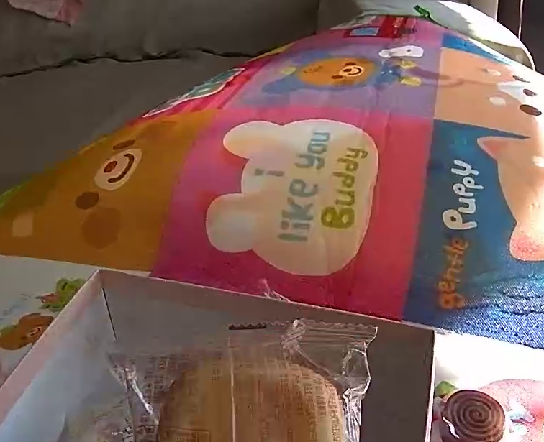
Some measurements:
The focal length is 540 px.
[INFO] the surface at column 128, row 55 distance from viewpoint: 134 cm
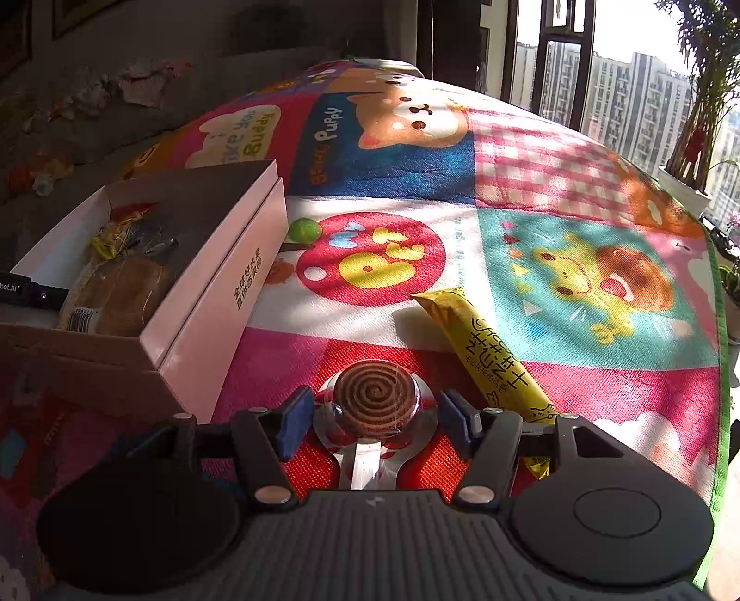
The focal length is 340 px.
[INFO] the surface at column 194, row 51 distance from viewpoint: 102 cm
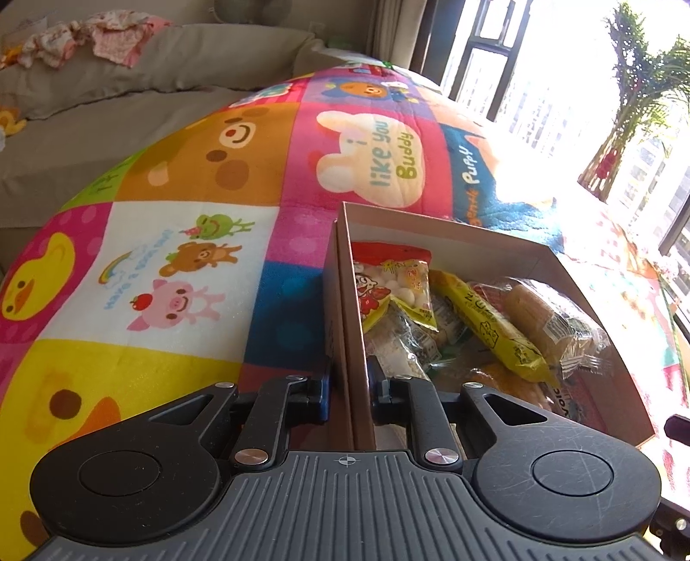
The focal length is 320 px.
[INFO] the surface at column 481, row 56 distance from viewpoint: 250 cm
